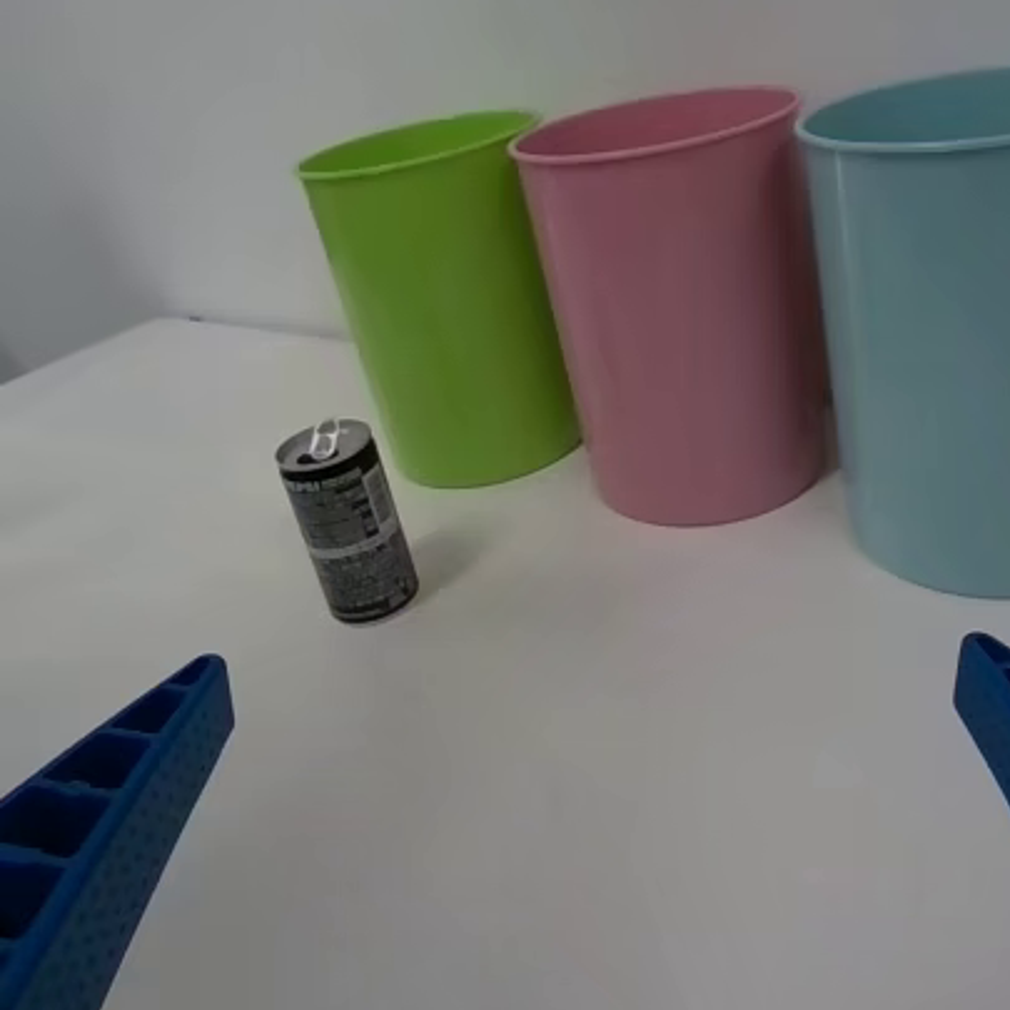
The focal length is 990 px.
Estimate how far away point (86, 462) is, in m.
0.826
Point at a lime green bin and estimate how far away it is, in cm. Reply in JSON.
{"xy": [435, 258], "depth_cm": 59.5}
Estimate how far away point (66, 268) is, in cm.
121.9
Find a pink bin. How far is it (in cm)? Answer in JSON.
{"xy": [679, 275], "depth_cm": 50.4}
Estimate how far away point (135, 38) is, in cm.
93.2
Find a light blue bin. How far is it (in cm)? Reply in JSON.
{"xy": [991, 298], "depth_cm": 40.4}
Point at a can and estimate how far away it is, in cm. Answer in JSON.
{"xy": [337, 492], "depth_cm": 50.7}
